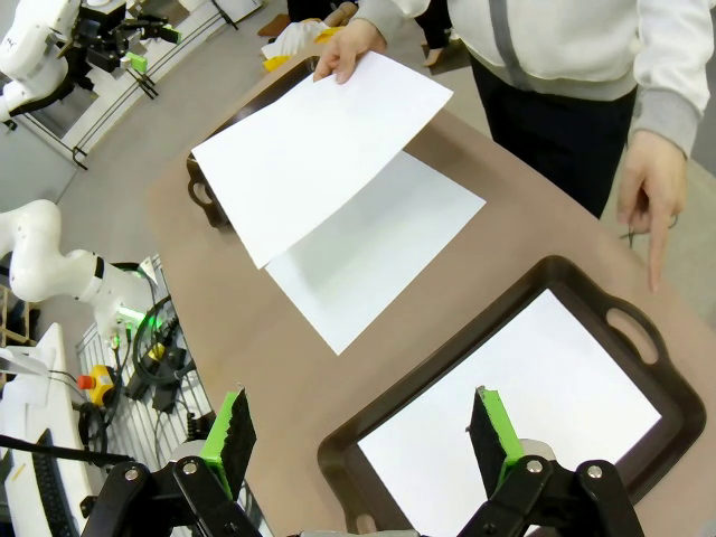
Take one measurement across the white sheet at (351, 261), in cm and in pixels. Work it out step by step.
Actual size ≈ 29.3 cm
Edge pixels: (301, 312), (440, 173)
Size in pixels = sqrt((440 - 301)^2 + (312 - 173)^2) = 197 px
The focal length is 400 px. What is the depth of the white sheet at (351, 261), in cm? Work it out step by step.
Distance = focal length * actual size / size in pixels = 400 * 29.3 / 197 = 59.5 cm
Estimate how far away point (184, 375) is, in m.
0.776
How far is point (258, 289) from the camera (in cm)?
63.6
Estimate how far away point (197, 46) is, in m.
3.616
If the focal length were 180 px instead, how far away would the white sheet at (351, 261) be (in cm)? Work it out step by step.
Distance = focal length * actual size / size in pixels = 180 * 29.3 / 197 = 26.8 cm
